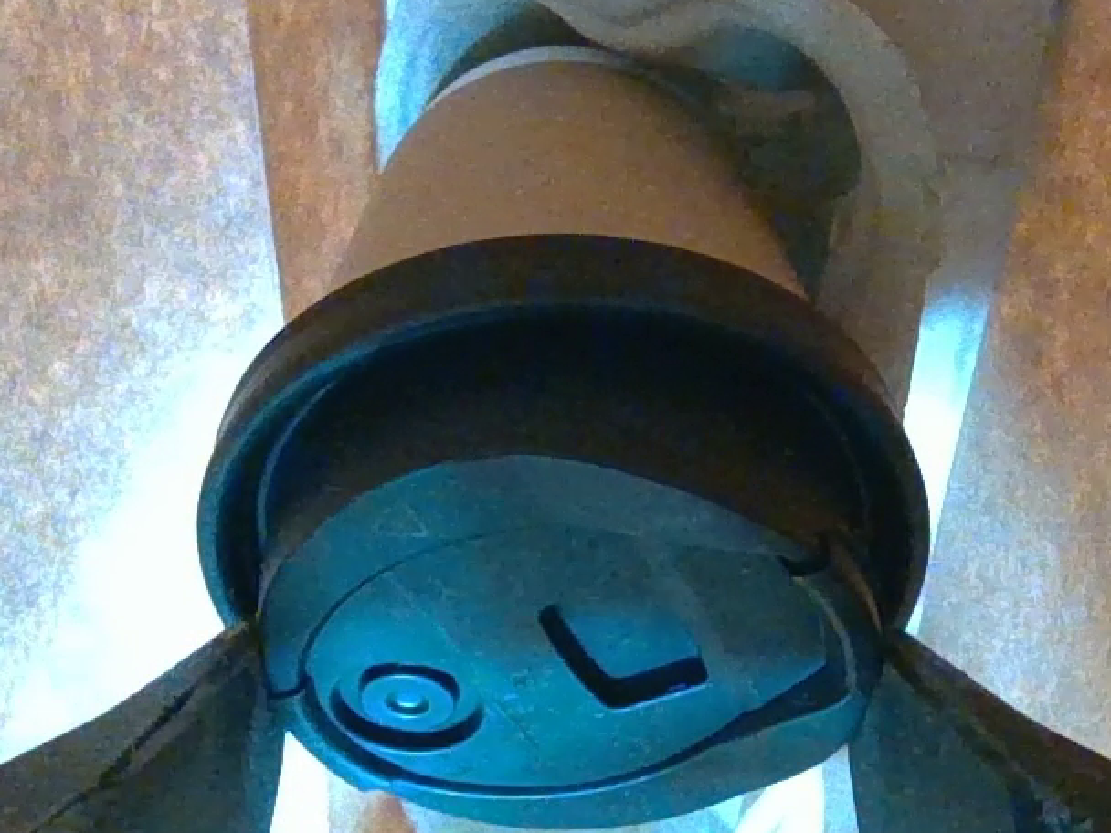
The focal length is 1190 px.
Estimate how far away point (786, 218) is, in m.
0.225
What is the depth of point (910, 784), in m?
0.122
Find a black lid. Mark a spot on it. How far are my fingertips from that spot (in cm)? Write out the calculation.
Where the fingertips would meet: pixel (573, 661), depth ≈ 14.9 cm
Black lid: pixel (567, 537), depth ≈ 12.0 cm
Forward = object depth - fingertip depth = 12.0 - 14.9 = -2.9 cm
Right of the fingertips ≈ -0.1 cm
Down from the fingertips ≈ -1.6 cm
Total distance = √(forward² + right² + down²) = √((-2.9)² + (-0.1)² + (-1.6)²) = 3.3 cm
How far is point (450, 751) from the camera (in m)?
0.138
